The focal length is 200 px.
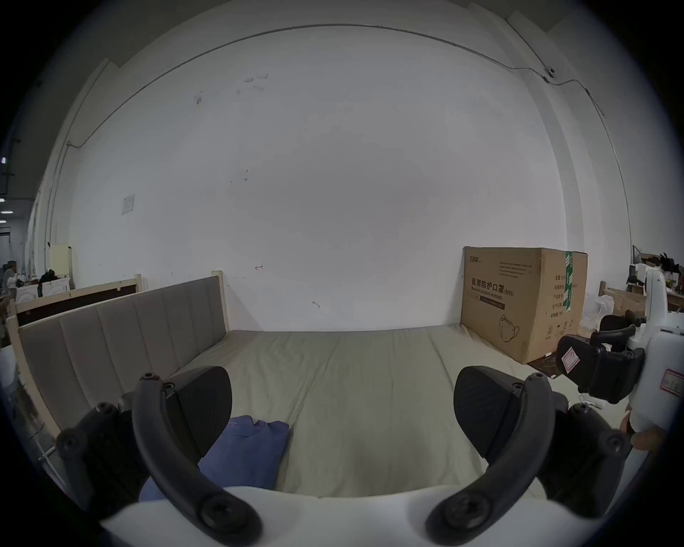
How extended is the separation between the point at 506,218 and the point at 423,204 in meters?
0.697

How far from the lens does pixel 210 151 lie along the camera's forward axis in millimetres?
1031

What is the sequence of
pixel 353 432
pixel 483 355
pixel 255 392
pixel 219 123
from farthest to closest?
1. pixel 219 123
2. pixel 483 355
3. pixel 255 392
4. pixel 353 432

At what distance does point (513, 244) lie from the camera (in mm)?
1127

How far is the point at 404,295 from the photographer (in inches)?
45.71

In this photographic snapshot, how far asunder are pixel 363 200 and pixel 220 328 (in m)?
1.119

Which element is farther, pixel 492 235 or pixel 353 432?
pixel 492 235

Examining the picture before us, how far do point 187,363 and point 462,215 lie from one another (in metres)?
1.709

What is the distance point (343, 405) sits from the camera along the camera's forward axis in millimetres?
539

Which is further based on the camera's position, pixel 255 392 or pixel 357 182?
pixel 357 182

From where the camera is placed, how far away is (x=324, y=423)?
1.502ft

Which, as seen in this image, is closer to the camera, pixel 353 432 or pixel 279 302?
pixel 353 432

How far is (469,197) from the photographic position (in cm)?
108.8

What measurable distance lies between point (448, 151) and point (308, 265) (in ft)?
3.809

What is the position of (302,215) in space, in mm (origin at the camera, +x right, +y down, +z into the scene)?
(-226, -331, 1101)

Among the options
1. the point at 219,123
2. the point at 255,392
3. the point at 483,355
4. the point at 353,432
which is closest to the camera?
the point at 353,432

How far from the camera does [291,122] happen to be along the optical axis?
1024mm

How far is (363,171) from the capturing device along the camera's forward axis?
3.522 feet

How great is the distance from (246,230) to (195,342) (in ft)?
2.251

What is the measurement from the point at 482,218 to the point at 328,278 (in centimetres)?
108.5

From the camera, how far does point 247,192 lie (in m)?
1.076

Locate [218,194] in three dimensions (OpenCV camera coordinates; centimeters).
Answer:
(-79.0, -50.7, 107.2)

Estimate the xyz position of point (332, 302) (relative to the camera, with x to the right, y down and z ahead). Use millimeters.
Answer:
(-57, 164, 1159)
